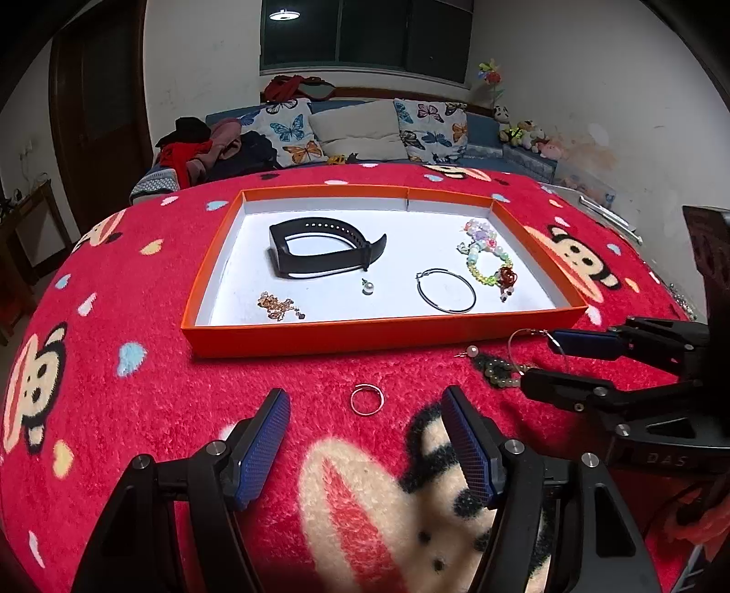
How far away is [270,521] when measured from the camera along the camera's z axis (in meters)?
0.101

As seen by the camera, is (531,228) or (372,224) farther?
(531,228)

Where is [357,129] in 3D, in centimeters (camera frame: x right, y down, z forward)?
(-5.1, -116.7, 146.4)

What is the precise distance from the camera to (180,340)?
0.167 m

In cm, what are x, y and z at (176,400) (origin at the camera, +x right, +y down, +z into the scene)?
(-11.6, 5.1, 13.7)

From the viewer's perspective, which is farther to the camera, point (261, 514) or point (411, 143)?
point (411, 143)

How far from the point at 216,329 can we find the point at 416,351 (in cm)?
12.1

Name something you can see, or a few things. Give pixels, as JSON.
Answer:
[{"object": "small ring", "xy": [366, 399]}]

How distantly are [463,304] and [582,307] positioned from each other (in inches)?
4.19

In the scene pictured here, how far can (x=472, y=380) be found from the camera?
0.541ft

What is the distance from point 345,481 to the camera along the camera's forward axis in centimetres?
12.0

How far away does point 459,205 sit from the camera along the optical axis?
30.9cm

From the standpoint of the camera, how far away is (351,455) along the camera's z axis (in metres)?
0.130

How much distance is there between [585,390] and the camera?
0.105 meters

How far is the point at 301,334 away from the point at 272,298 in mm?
61

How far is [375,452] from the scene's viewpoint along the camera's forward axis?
0.132 meters

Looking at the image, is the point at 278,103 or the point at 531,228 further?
the point at 278,103

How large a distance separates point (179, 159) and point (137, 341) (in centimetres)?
125.4
